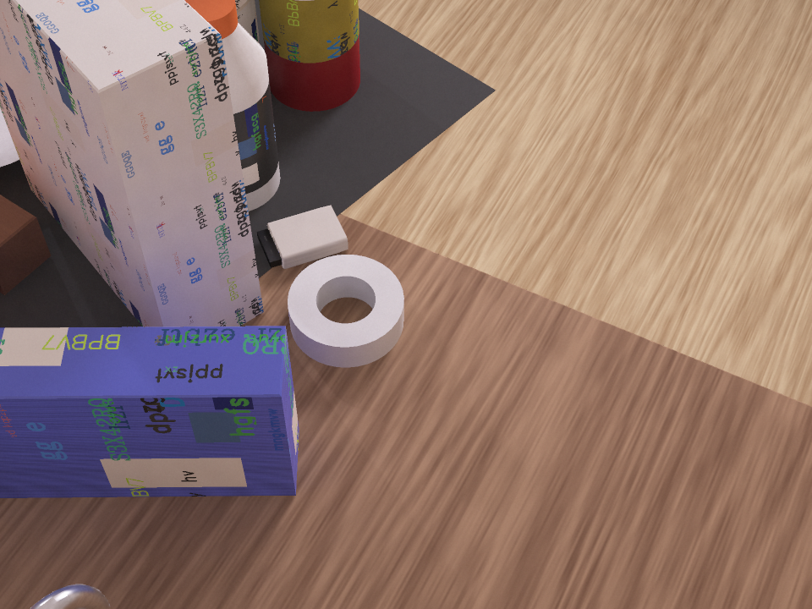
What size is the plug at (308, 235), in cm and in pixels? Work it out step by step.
Real size ≈ 4.6 cm
Opposite edges: (263, 250), (340, 226)
Apparent size = √((340 - 263)² + (250 - 226)²) = 81 px
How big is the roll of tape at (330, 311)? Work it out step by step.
Real size ≈ 6.1 cm
Opposite edges: (288, 311), (403, 311)
Apparent size = 403 - 288 = 115 px
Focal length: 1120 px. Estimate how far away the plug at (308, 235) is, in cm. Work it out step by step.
Distance from the camera = focal length × real size / apparent size = 1120 × 4.6 / 81 = 63.6 cm
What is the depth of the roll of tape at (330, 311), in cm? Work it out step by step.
Distance from the camera = focal length × real size / apparent size = 1120 × 6.1 / 115 = 59.4 cm
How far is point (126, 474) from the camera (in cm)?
53.2
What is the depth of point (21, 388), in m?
0.48
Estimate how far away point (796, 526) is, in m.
0.55
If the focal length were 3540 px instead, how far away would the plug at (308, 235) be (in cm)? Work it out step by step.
Distance from the camera = focal length × real size / apparent size = 3540 × 4.6 / 81 = 201.0 cm
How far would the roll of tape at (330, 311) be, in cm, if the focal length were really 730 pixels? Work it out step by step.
Distance from the camera = focal length × real size / apparent size = 730 × 6.1 / 115 = 38.7 cm
